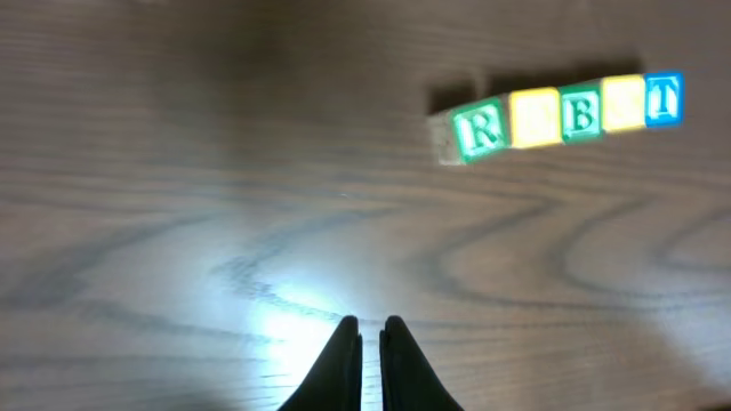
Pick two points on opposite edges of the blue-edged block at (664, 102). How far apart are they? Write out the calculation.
Real span ≈ 3.2 cm
Edge pixels: (664, 72), (665, 126)
Span in the image = √((665 - 664)² + (126 - 72)²) = 54 px
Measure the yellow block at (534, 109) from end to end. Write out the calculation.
Real span ≈ 3.0 cm
Edge pixels: (533, 89), (537, 145)
Span in the image = √((537 - 533)² + (145 - 89)²) = 56 px
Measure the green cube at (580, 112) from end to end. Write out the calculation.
Real span ≈ 3.1 cm
Edge pixels: (580, 86), (582, 142)
Span in the image = √((582 - 580)² + (142 - 86)²) = 56 px
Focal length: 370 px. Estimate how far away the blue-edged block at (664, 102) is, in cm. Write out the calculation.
Depth = focal length × real span / span in the image = 370 × 3.2 / 54 = 21.9 cm
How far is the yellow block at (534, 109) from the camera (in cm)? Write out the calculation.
Depth = focal length × real span / span in the image = 370 × 3.0 / 56 = 19.8 cm
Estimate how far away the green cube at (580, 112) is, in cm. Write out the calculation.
Depth = focal length × real span / span in the image = 370 × 3.1 / 56 = 20.5 cm
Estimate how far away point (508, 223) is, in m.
0.24
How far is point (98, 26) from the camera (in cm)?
17.2
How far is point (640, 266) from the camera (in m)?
0.28
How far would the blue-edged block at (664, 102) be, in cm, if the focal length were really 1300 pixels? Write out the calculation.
Depth = focal length × real span / span in the image = 1300 × 3.2 / 54 = 77.0 cm
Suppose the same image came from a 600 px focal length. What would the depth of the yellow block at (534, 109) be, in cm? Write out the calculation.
Depth = focal length × real span / span in the image = 600 × 3.0 / 56 = 32.1 cm
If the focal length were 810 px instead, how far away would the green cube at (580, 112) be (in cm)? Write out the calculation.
Depth = focal length × real span / span in the image = 810 × 3.1 / 56 = 44.8 cm
